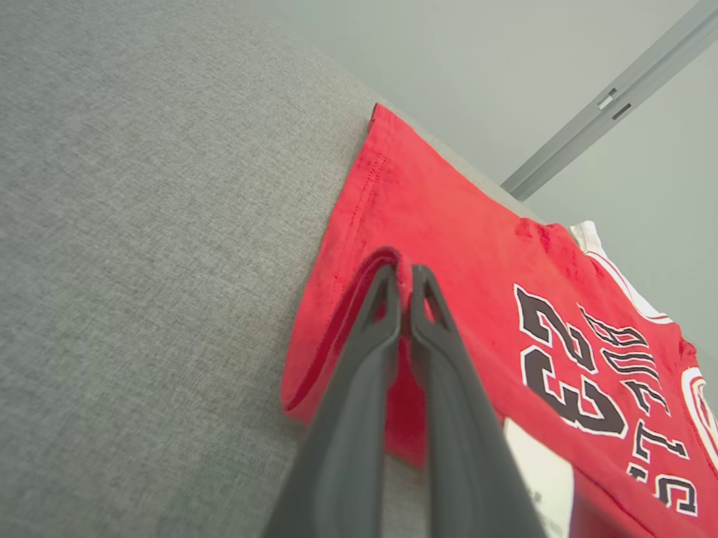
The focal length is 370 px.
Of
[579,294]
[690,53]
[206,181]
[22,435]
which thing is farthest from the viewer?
[690,53]

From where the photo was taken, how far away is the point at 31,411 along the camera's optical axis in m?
0.105

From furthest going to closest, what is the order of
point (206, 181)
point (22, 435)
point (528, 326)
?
point (528, 326)
point (206, 181)
point (22, 435)

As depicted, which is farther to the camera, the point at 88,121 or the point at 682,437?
the point at 682,437

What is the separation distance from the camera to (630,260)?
756 millimetres

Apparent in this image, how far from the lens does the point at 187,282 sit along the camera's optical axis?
14.3 centimetres

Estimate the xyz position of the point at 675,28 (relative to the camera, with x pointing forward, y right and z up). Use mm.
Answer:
(459, 460, 352)

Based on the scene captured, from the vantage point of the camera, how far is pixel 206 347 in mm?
135

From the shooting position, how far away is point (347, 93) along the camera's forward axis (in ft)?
0.965

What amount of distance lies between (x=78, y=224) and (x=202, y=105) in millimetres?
97

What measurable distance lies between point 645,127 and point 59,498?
799 millimetres

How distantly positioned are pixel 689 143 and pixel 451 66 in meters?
0.440

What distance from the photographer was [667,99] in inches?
20.89

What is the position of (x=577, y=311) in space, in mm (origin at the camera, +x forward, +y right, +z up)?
(275, 174, -34)

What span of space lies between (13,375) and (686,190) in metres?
0.903

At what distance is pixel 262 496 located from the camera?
12.1 cm

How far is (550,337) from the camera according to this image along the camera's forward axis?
0.234 m

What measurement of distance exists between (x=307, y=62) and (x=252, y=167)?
0.503 feet

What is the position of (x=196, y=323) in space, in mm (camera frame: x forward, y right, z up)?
(137, -58, -20)

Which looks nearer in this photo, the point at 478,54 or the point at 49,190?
the point at 49,190

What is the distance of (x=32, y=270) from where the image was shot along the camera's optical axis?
0.121 meters

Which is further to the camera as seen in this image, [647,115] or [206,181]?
[647,115]

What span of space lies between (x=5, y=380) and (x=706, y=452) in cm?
40.6
